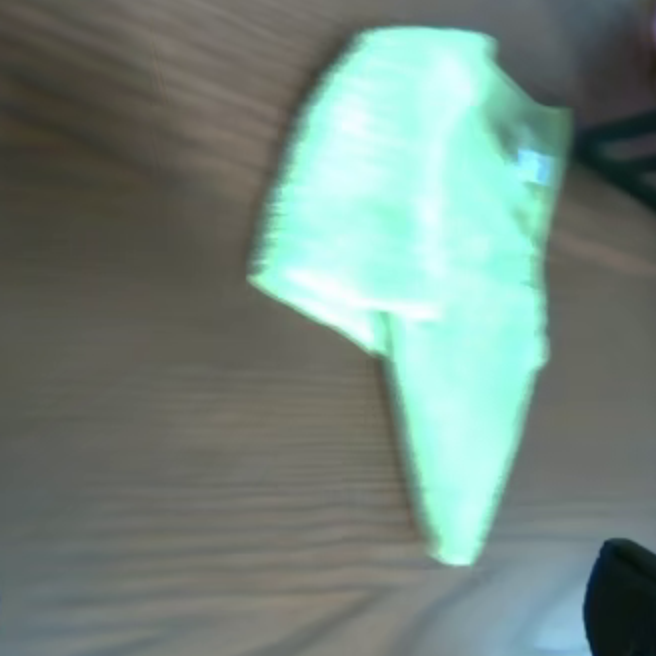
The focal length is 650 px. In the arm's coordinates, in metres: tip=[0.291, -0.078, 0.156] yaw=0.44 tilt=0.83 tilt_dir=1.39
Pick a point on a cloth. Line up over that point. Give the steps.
Cloth: pixel (409, 209)
Going straight down, the gripper lands at: (34, 502)
Gap right in the image: about 0.167 m
Gap up in the image: about 0.141 m
Image right, in the arm's axes = (cos(yaw), sin(yaw)) = (cos(0.44), sin(0.44)) = (0.905, 0.426)
Image up, in the arm's axes = (-sin(yaw), cos(yaw)) = (-0.426, 0.905)
Move = gap right * image right + gap up * image up = 0.167 * (0.905, 0.426) + 0.141 * (-0.426, 0.905) = (0.091, 0.199) m
New position = tip + move = (0.291, -0.078) + (0.091, 0.199) = (0.382, 0.121) m
Distance to move = sqrt(0.091^2 + 0.199^2) = 0.219 m
Lined up already (within 0.02 m)? 0.219 >= 0.02, so no
